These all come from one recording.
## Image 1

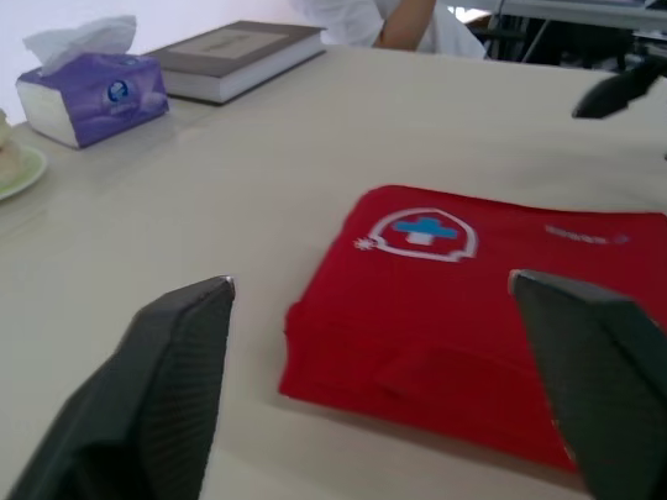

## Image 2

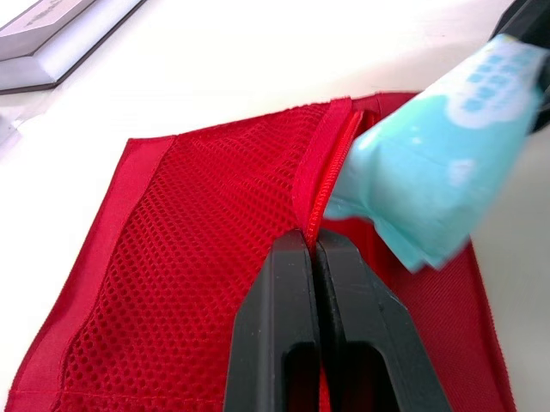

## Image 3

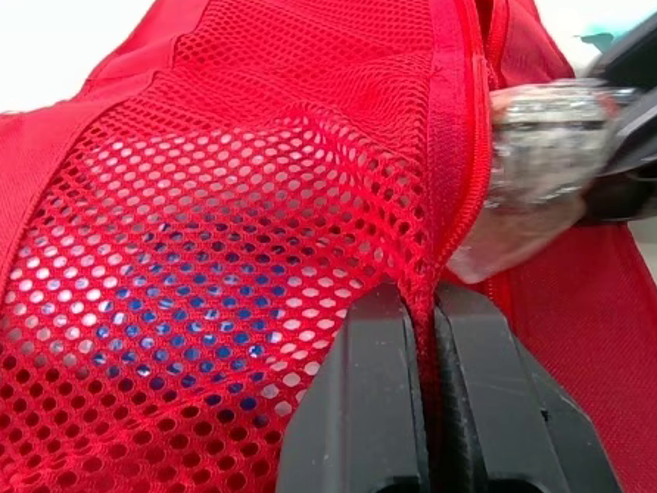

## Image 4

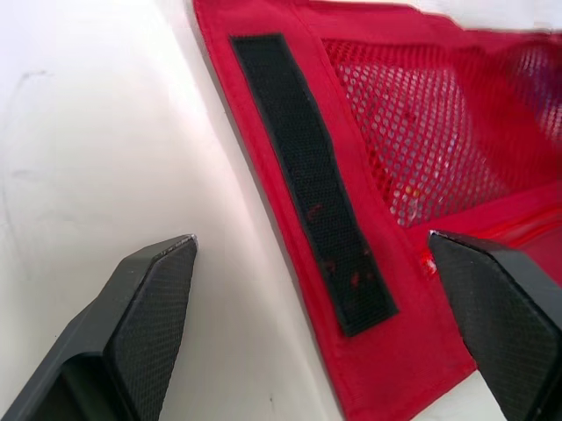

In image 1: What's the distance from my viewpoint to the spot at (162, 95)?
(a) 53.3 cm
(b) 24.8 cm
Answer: a
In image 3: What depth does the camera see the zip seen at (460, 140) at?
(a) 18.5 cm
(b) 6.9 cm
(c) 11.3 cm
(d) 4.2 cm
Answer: c
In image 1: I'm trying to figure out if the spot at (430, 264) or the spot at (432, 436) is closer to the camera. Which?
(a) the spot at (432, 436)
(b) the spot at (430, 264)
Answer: a
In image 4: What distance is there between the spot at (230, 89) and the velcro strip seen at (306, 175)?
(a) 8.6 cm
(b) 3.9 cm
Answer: b
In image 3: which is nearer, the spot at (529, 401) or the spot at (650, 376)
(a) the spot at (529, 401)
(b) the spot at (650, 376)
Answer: a
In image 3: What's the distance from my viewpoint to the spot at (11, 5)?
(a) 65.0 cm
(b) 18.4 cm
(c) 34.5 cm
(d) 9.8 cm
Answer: c
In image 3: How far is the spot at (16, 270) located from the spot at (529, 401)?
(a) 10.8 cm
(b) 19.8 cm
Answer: a
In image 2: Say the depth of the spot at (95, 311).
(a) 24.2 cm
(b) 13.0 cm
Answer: b
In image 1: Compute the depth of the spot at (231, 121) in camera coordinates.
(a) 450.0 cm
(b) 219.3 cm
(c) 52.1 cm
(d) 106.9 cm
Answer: c
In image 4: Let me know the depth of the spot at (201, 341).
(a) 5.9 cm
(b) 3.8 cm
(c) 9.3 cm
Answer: c
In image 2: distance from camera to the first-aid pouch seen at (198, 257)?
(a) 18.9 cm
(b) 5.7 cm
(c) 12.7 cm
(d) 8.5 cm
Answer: c
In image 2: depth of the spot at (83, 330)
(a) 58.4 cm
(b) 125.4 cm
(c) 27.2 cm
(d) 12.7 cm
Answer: d
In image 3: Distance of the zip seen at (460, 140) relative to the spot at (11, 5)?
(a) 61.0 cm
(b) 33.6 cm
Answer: b
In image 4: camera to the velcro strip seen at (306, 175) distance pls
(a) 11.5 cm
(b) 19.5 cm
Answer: a
